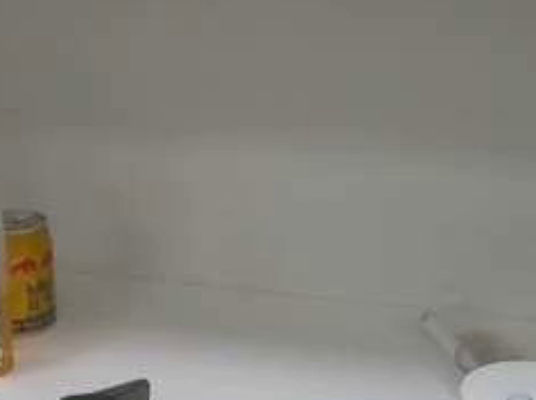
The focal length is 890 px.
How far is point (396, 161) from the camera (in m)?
0.765
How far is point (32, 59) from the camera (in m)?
0.804
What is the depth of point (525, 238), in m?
0.761
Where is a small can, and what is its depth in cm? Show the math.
Position in the image: (26, 227)
Endpoints: (27, 210), (33, 327)
Size in pixels = √((33 - 27)² + (327 - 210)²) = 117 px
True size ≈ 9.6 cm
Depth = focal length × true size / size in pixels = 890 × 9.6 / 117 = 73.0 cm
